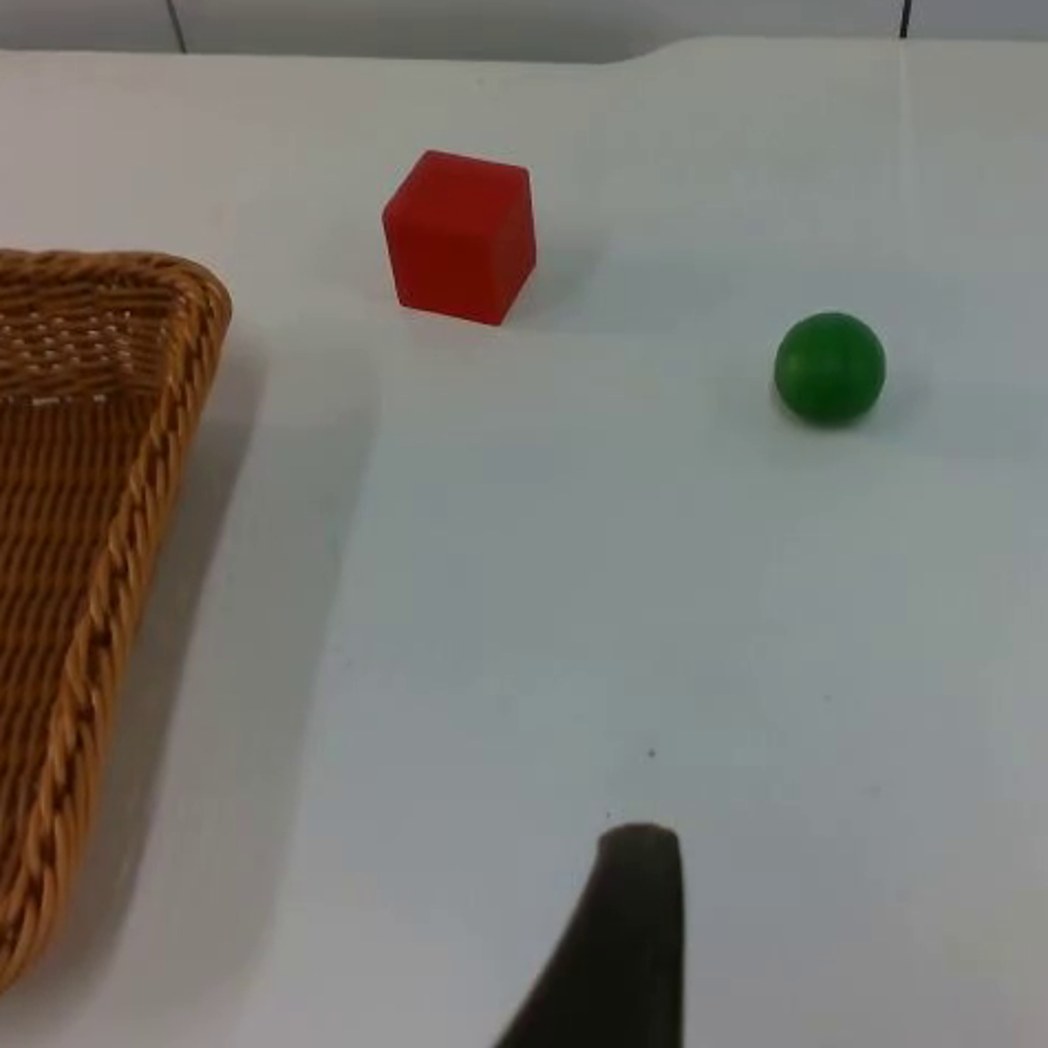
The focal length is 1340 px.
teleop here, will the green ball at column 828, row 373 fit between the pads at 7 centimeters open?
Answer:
Yes
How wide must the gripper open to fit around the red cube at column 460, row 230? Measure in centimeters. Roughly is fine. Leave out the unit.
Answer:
7
